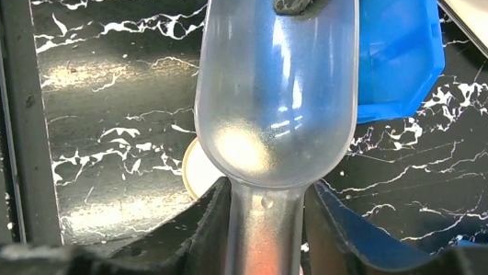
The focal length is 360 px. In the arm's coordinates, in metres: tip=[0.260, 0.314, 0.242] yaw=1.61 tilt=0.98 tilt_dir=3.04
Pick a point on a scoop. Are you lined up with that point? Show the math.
Scoop: at (276, 93)
Spot straight below the gripper: (268, 186)
Gap right in the image ≈ 0.000 m
Gap up in the image ≈ 0.036 m
Image right, in the arm's axes = (cos(yaw), sin(yaw)) = (cos(1.61), sin(1.61)) = (-0.039, 0.999)
Image up, in the arm's axes = (-sin(yaw), cos(yaw)) = (-0.999, -0.039)
Move = gap right × image right + gap up × image up = 0.000 × (-0.039, 0.999) + 0.036 × (-0.999, -0.039) = (-0.036, -0.001) m
New position = tip + move = (0.260, 0.314) + (-0.036, -0.001) = (0.224, 0.313) m
Length of the move = √((-0.036)² + (-0.001)²) = 0.036 m
Lined up (within 0.02 m)? 0.036 ≥ 0.02, so no
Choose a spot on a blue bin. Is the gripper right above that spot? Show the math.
Blue bin: at (401, 45)
Spot straight below the gripper: (268, 186)
Gap right in the image ≈ 0.157 m
Gap up in the image ≈ 0.126 m
Image right, in the arm's axes = (cos(yaw), sin(yaw)) = (cos(1.61), sin(1.61)) = (-0.039, 0.999)
Image up, in the arm's axes = (-sin(yaw), cos(yaw)) = (-0.999, -0.039)
Move = gap right × image right + gap up × image up = 0.157 × (-0.039, 0.999) + 0.126 × (-0.999, -0.039) = (-0.132, 0.152) m
New position = tip + move = (0.260, 0.314) + (-0.132, 0.152) = (0.128, 0.466) m
Length of the move = √((-0.132)² + 0.152²) = 0.201 m
Lined up (within 0.02 m)? 0.201 ≥ 0.02, so no
